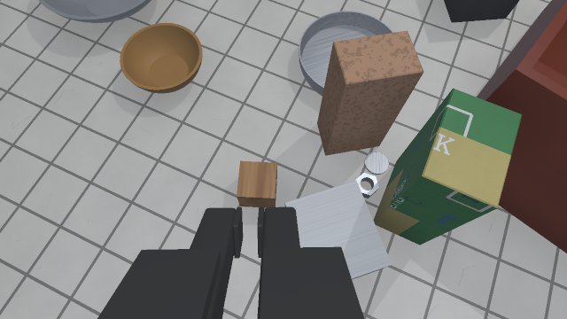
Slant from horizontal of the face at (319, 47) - 0 deg
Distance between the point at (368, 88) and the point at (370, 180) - 4 in
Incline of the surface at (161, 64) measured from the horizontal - 0 deg
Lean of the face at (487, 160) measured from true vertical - 90 deg
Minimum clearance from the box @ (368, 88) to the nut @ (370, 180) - 1 in
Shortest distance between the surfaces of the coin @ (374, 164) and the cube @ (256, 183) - 3 in
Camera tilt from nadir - 22 deg
